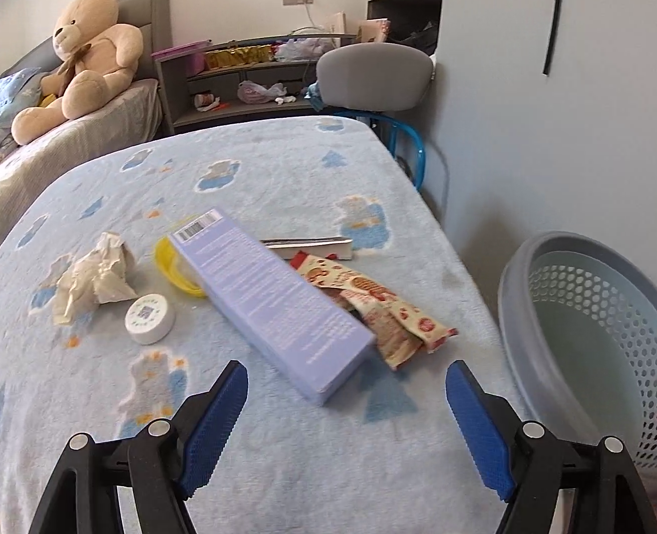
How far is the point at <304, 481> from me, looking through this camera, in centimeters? 12.7 cm
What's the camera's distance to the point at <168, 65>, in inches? 37.7 in
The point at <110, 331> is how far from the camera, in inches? 7.6 in
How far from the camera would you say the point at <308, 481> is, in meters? 0.127 m
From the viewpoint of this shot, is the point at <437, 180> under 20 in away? nope
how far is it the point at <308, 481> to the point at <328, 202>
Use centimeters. 25.0 cm
